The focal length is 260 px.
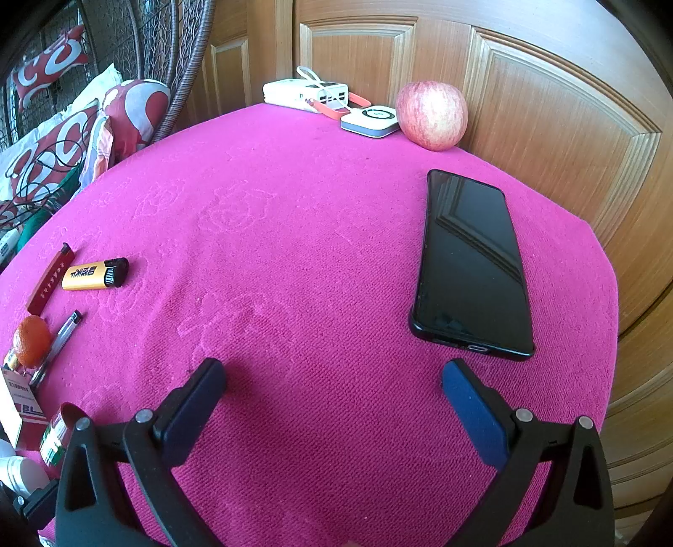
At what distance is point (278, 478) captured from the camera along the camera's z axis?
0.277 feet

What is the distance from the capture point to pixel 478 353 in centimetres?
11.8

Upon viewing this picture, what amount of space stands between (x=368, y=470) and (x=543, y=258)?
19.4cm

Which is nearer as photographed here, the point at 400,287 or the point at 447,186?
the point at 400,287

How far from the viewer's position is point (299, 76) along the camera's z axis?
0.370 metres

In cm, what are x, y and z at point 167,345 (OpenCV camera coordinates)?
(-9.1, 3.3, 11.8)

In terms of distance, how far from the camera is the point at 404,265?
5.96 inches

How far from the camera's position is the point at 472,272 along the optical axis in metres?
0.134

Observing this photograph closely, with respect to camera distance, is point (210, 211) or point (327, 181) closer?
point (210, 211)

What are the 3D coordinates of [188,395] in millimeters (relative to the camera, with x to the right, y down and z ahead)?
(-51, 39, 75)

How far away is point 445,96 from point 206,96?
0.724 m

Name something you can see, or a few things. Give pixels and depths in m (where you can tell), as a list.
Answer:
- black smartphone (473, 265): 0.137 m
- white power bank (305, 95): 0.309 m
- wooden panelled doors (547, 126)
- magenta terry cloth (320, 236): 0.165 m
- red apple (431, 115): 0.204 m

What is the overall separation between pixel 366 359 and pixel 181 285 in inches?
4.62

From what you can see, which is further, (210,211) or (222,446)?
(210,211)

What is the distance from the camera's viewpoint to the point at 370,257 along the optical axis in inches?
6.11

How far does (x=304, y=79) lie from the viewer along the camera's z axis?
0.348 m

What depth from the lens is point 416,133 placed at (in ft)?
0.757

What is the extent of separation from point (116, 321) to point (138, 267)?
4.5 cm
